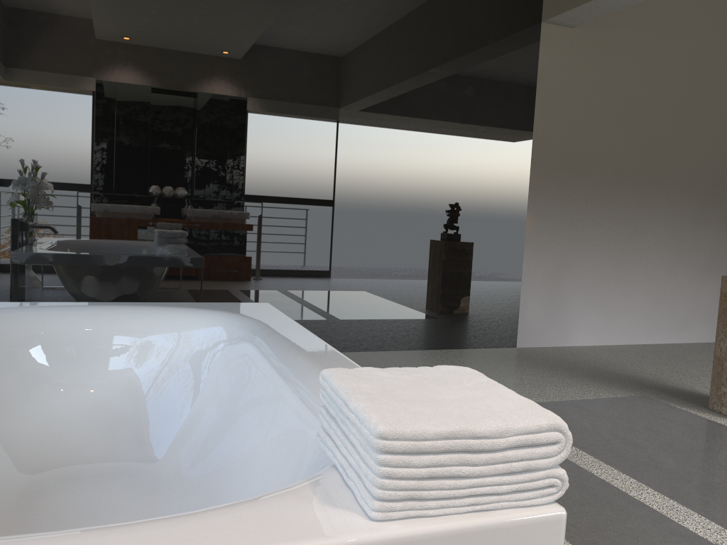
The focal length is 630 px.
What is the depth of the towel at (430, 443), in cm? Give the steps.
Endpoints: (320, 446), (572, 438)
Physical size ≈ 40.4 cm
Apparent size = √((572 - 320)² + (446 - 438)²) = 252 px
Distance = focal length · physical size / apparent size = 630 · 40.4 / 252 = 101.0 cm
